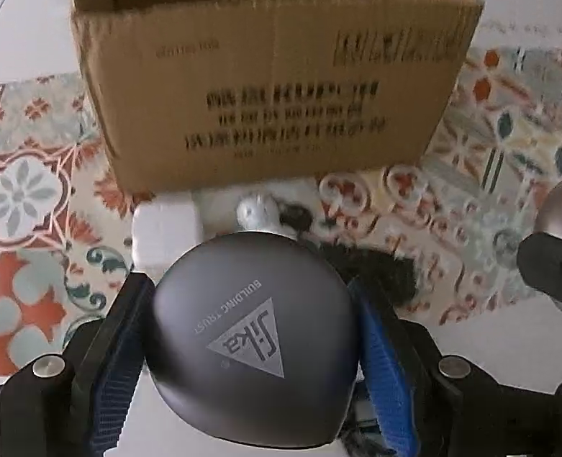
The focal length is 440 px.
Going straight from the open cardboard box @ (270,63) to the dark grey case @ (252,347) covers 6.6 in.
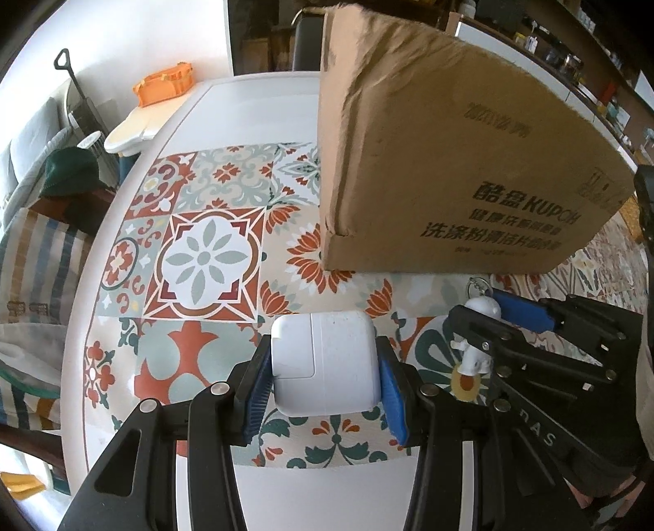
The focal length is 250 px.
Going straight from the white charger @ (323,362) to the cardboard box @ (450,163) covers 3.7 in.
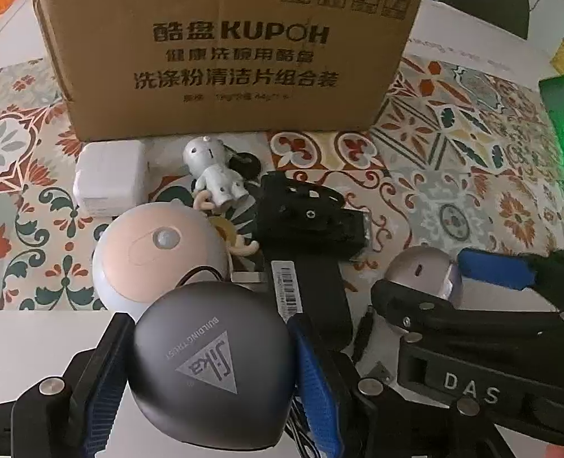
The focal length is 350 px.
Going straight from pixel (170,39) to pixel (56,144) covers 5.2 in.
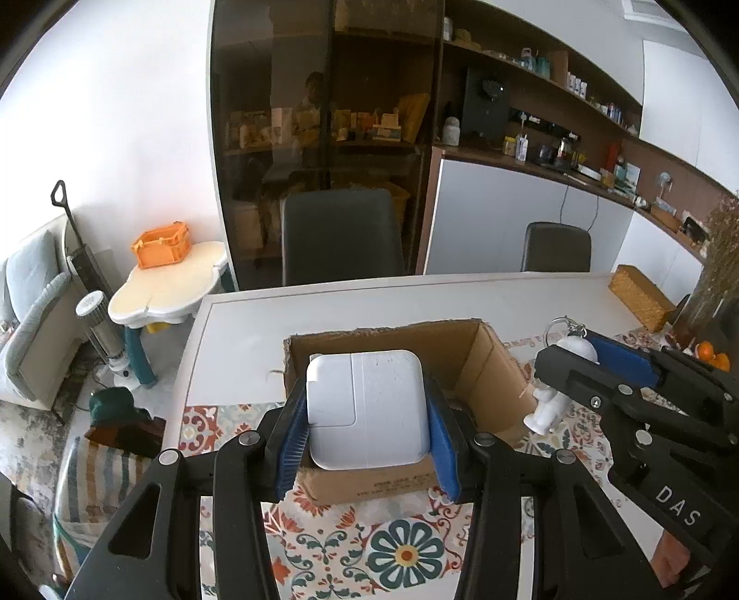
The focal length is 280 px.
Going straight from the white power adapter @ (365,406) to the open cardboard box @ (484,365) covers 10.9 in.
